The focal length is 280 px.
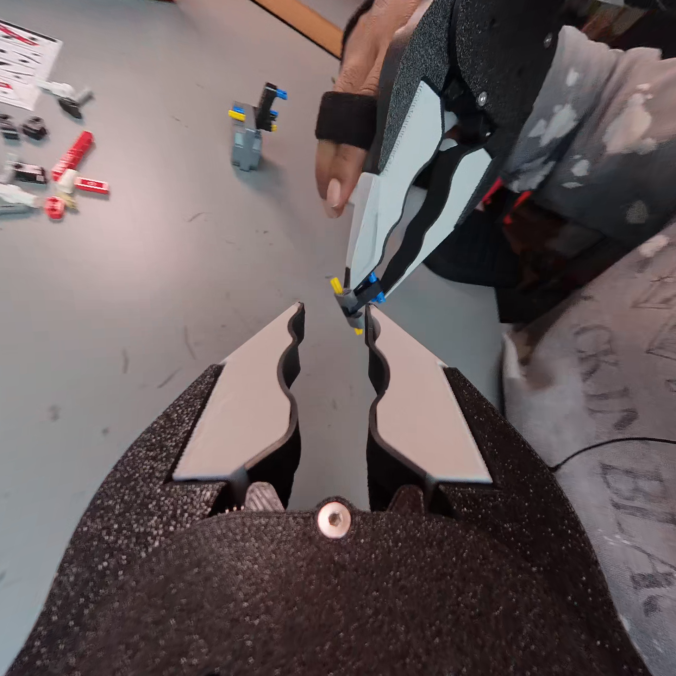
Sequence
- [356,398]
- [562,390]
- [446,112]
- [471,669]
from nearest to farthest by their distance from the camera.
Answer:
1. [471,669]
2. [446,112]
3. [356,398]
4. [562,390]

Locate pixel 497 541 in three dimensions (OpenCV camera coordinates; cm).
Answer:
(3.0, 3.8, 5.2)

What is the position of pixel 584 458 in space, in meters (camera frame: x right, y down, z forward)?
(0.172, 0.084, 0.198)

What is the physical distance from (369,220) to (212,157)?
19.9cm

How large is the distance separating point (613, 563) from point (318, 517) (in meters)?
0.225

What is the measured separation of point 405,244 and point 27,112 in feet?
0.934

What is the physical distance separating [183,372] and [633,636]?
0.296 m

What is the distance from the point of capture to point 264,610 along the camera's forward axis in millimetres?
41

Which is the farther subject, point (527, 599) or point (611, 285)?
point (611, 285)

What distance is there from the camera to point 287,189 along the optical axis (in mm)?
281

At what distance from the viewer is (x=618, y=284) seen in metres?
0.241

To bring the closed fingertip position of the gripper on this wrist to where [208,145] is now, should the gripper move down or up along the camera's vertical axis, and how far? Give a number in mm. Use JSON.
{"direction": "up", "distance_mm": 165}

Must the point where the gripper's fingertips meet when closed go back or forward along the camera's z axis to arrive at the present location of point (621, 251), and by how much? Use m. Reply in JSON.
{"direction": "forward", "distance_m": 0.339}

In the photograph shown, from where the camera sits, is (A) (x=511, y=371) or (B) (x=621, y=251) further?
(B) (x=621, y=251)

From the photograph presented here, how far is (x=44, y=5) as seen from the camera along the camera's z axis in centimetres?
26.1

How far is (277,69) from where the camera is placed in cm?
38.7

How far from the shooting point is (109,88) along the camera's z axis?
9.70 inches

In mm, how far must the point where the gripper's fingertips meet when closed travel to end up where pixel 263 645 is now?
128

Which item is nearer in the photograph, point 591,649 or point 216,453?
point 591,649

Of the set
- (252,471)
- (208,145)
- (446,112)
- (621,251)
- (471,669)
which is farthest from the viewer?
(621,251)

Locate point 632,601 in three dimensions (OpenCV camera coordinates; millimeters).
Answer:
(166, 148, 160)

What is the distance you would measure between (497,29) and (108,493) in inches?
8.43

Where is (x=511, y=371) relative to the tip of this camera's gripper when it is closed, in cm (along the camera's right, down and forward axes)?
(16.3, 4.6, 11.3)

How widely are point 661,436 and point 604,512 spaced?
0.195 feet

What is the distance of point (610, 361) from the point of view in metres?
0.216

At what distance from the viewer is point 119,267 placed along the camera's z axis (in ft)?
0.590

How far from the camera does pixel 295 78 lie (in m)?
0.395
